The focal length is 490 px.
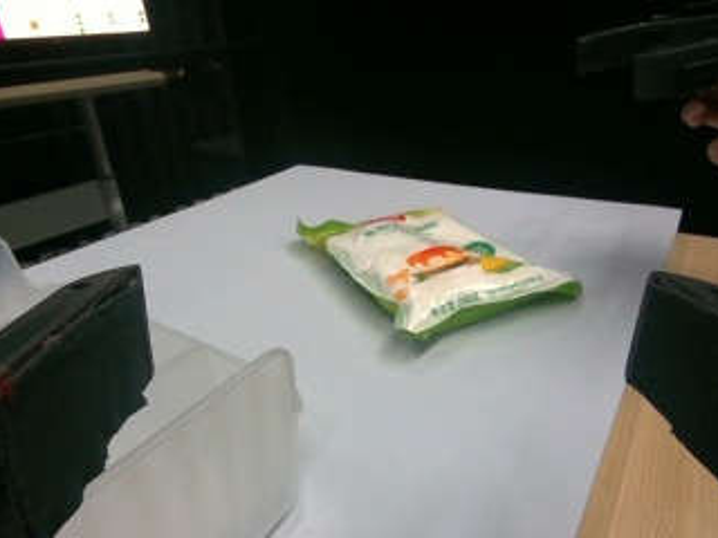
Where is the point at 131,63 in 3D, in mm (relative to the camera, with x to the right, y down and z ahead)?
(-625, -564, 1310)

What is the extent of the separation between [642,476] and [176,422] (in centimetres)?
21.9

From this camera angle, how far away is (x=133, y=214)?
7.268 feet

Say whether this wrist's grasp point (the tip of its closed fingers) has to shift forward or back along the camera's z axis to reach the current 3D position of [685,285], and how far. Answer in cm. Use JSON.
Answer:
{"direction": "back", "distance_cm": 3.1}

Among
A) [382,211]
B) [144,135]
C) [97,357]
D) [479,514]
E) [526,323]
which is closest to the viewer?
[97,357]

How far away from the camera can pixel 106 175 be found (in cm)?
171.6

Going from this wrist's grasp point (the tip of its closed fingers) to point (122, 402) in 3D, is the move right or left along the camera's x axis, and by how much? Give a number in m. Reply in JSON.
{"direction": "left", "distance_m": 0.042}

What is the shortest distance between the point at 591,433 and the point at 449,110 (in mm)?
731

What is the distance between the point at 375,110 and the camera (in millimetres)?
1033

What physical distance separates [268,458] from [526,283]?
0.225 metres

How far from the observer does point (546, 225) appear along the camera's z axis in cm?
49.6

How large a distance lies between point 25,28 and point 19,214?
58.3 cm

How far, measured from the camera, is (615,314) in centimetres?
34.1

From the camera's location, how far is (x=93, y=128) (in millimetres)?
1632

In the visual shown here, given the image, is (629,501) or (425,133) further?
(425,133)

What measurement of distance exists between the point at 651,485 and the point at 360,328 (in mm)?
186

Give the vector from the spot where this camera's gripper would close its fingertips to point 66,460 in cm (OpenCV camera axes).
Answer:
(-4.4, 2.2, -5.2)

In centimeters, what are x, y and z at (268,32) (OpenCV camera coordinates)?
(-24.6, -63.9, 130.3)

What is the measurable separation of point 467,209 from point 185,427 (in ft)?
1.512

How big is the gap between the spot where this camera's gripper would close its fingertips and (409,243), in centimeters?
27.6

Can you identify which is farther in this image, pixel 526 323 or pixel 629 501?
pixel 526 323

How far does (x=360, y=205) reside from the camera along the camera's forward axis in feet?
1.905

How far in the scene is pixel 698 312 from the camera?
2.96 inches

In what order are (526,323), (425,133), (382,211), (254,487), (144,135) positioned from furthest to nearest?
1. (144,135)
2. (425,133)
3. (382,211)
4. (526,323)
5. (254,487)

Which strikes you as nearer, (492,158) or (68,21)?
(492,158)

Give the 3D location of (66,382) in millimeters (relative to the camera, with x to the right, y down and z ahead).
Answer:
(-37, 14, 60)

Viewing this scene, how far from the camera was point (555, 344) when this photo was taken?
1.031 ft
